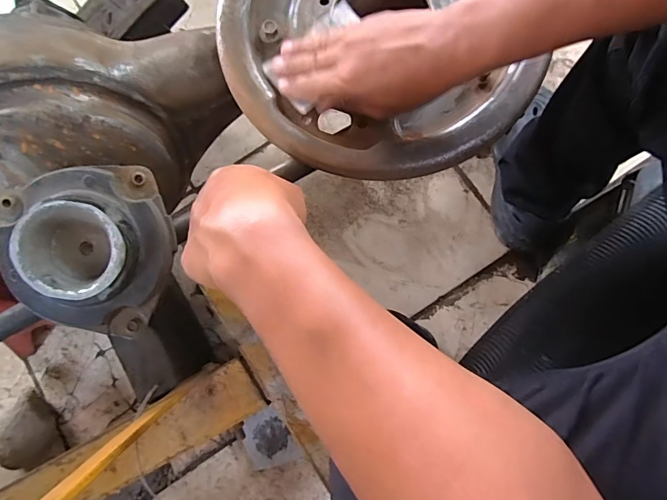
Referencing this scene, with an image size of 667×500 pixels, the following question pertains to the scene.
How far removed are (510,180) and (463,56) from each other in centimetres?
34.8

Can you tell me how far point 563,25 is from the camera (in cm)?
27.7

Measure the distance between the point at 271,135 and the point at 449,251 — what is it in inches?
17.09

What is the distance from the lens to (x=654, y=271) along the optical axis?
452 millimetres

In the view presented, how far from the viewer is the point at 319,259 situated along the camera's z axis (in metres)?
0.205

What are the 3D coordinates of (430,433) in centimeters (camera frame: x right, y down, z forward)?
(3.8, 7.2, 16.3)

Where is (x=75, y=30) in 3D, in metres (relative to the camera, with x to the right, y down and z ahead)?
(-0.233, -0.197, 0.370)

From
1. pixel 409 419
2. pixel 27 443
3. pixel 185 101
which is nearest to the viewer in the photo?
pixel 409 419

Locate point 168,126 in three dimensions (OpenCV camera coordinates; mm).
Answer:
(-166, -124, 416)

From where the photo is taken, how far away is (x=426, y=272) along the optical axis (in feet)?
2.286

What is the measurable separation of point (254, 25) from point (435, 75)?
19.1cm

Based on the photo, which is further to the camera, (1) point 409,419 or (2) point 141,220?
(2) point 141,220

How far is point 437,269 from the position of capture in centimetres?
69.7

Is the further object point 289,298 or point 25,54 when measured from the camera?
point 25,54

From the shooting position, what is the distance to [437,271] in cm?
69.6

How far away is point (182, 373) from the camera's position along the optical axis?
516mm

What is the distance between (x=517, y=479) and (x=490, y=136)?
28.0cm

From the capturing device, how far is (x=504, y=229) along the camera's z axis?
26.01 inches

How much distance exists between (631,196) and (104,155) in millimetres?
555

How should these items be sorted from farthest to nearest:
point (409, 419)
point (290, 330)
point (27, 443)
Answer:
point (27, 443)
point (290, 330)
point (409, 419)

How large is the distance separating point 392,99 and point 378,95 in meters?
0.012

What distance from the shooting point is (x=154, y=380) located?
517 millimetres

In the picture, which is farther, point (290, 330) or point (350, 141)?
point (350, 141)
